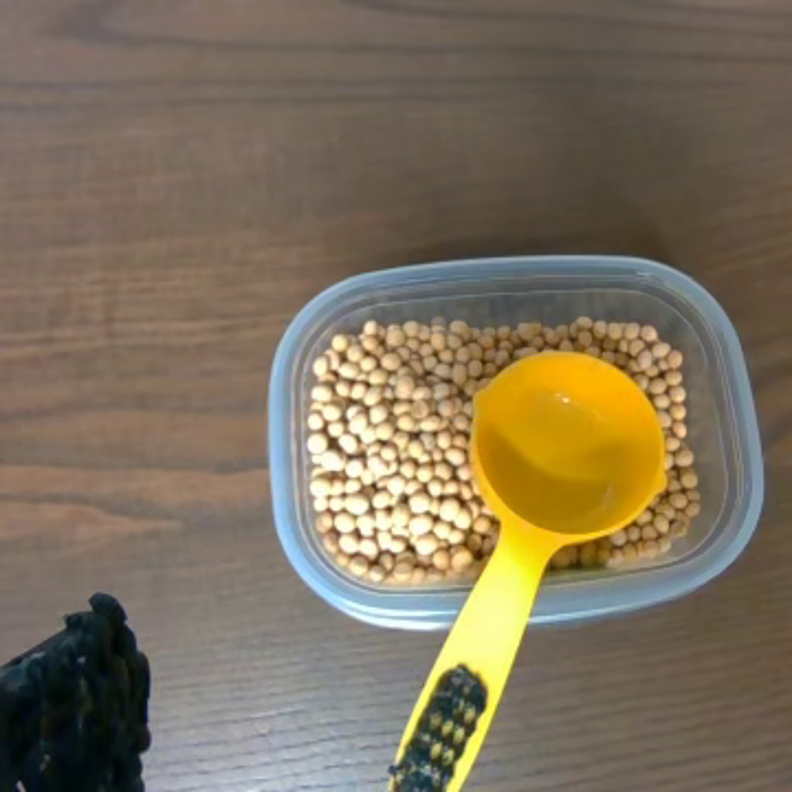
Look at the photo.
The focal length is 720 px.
how far from the container near 551,289 are the gripper tips right now
Reply in plain English.
=> The gap from the gripper tips to the container near 551,289 is around 18.0 centimetres.
I need the approach-axis distance from the fingertips to the yellow scoop. Reply in plain English.
=> The forward distance from the fingertips along the gripper's axis to the yellow scoop is 14.8 centimetres.
How far left/right must the TCP travel to sit in line with the yellow scoop? Reply in plain English.
=> Lining my fingers up with the yellow scoop takes a sideways move of 3.1 centimetres right.
